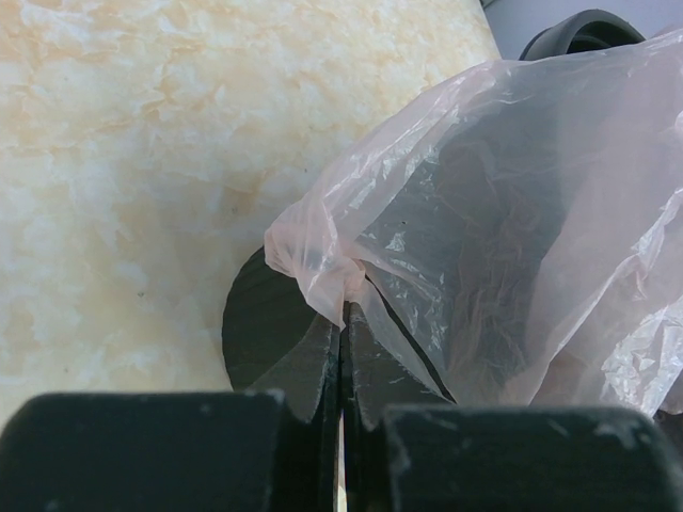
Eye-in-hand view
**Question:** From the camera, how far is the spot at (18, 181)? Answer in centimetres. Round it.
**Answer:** 28 centimetres

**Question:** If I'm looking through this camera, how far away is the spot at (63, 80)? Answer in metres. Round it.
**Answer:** 0.31 metres

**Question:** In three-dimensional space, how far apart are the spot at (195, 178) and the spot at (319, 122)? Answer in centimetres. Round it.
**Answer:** 15 centimetres

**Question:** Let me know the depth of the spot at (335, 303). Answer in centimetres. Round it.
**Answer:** 14 centimetres

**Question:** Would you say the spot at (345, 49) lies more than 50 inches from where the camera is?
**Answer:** No

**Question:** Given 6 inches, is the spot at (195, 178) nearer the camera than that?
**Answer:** No

